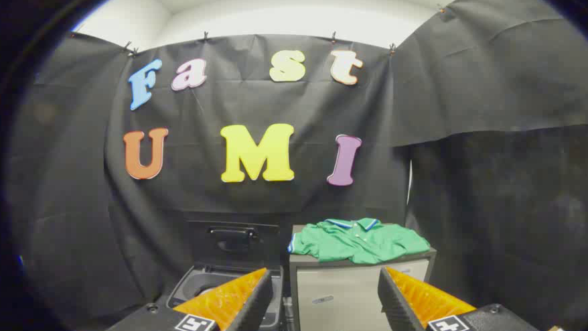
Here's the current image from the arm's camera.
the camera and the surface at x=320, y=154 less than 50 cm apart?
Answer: nope
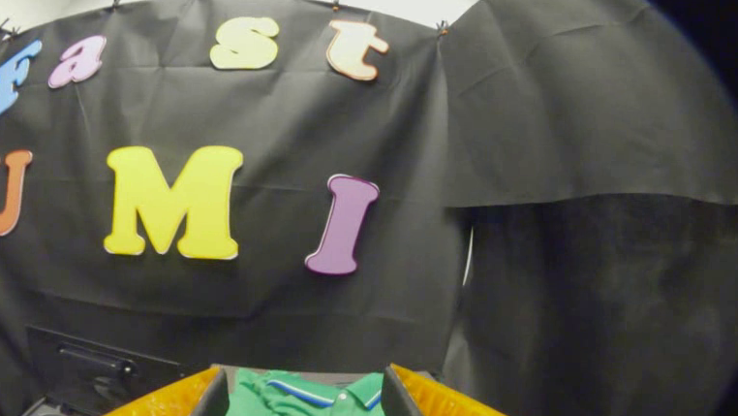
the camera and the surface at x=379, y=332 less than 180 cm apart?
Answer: yep
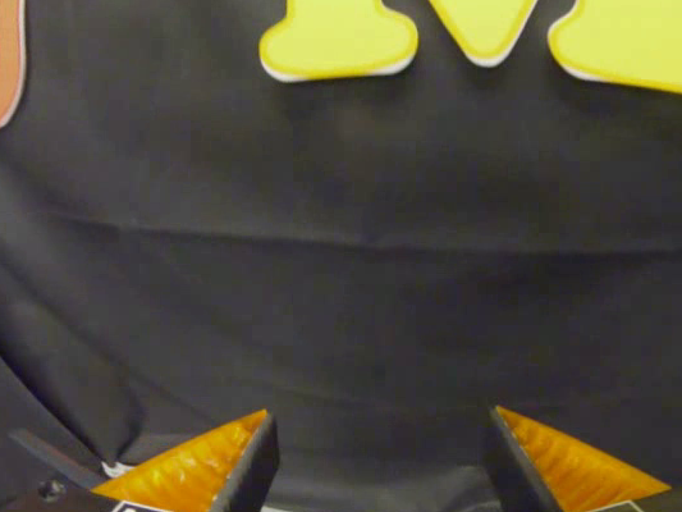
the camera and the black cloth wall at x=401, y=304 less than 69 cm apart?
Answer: yep
